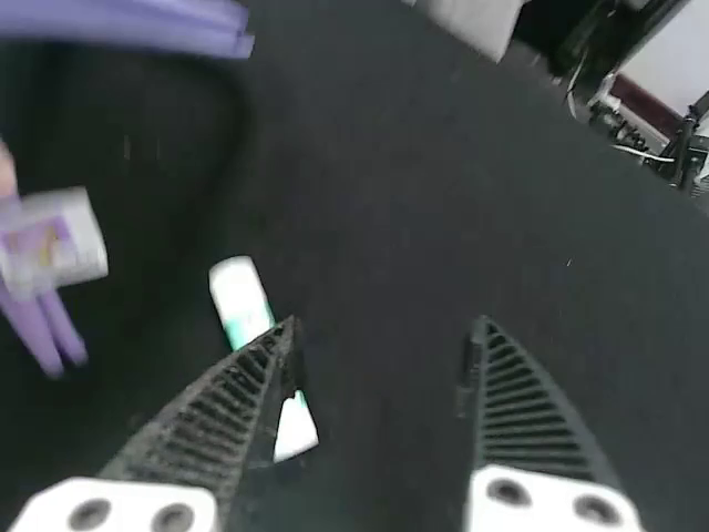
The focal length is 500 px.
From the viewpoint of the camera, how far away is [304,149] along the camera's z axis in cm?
28.0

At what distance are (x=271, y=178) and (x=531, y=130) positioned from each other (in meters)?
0.17

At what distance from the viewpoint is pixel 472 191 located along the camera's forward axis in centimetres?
29.3

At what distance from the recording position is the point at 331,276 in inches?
9.89

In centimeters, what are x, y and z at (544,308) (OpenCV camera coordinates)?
(10.6, 2.6, 27.1)

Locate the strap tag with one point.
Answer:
(50, 247)

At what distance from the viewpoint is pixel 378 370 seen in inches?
9.31

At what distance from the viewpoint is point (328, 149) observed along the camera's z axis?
284mm

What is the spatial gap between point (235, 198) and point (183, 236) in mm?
33

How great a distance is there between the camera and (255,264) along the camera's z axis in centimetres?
24.5

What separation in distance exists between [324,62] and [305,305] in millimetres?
158

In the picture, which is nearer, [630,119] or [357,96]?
[357,96]

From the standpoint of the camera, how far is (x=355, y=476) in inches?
8.47

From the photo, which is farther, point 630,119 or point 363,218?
point 630,119

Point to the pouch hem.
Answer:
(134, 24)

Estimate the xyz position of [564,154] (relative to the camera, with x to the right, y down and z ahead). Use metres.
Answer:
(0.138, -0.068, 0.322)

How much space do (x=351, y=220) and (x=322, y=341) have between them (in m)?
0.07

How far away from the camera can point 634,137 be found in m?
1.48

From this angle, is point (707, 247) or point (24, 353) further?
point (707, 247)
